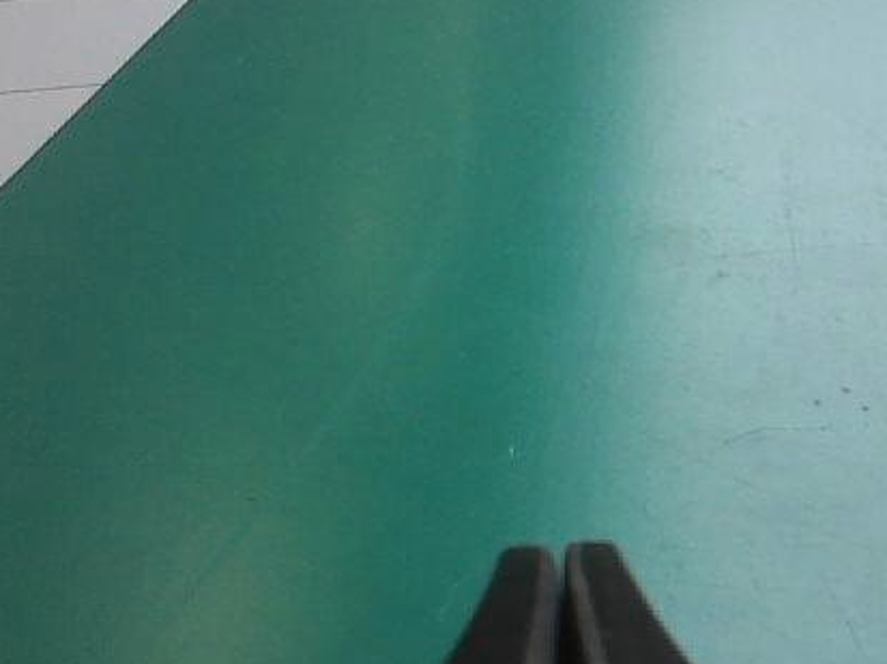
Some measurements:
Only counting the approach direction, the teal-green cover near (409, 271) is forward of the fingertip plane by 0.300 meters.
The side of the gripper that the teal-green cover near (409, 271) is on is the left.
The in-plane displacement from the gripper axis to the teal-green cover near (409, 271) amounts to 0.055 meters left and 0.049 meters down.
